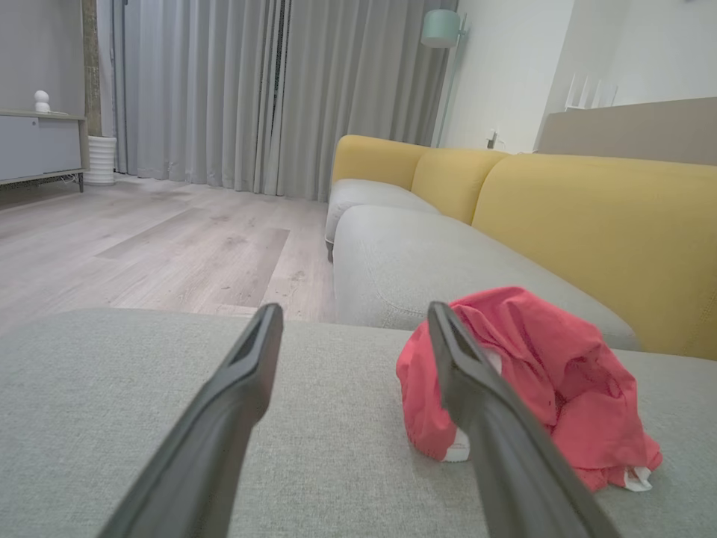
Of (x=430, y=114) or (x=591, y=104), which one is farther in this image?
(x=430, y=114)

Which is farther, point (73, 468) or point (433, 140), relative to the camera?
point (433, 140)

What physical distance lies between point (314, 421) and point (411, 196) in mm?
2052

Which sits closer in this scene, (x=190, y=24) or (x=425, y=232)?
(x=425, y=232)

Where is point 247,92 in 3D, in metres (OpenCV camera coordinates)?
(-1.016, -1.619, 3.365)

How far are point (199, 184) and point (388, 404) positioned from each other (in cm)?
371.8

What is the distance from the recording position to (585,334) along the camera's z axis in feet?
0.79

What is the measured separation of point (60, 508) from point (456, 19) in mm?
3550

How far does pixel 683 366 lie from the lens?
49.8 centimetres

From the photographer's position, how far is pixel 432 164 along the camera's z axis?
2387 mm

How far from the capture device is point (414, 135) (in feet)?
11.91

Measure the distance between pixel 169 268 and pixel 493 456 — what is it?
5.290 feet

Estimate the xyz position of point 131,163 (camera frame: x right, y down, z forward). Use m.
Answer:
(-2.153, -1.006, 3.424)

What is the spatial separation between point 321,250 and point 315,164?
183.3cm

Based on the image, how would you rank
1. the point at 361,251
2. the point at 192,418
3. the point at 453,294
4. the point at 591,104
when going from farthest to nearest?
the point at 591,104
the point at 361,251
the point at 453,294
the point at 192,418

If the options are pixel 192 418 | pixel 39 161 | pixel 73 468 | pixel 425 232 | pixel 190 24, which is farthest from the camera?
pixel 190 24

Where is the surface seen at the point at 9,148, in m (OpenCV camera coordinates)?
(-1.795, -0.625, 1.792)

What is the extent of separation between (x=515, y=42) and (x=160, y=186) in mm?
2889

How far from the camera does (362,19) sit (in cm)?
328.5

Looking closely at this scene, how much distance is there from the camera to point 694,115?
104.4 centimetres

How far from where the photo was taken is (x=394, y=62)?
3.42m

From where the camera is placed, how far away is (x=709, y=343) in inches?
26.22

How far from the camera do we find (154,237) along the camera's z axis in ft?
5.99
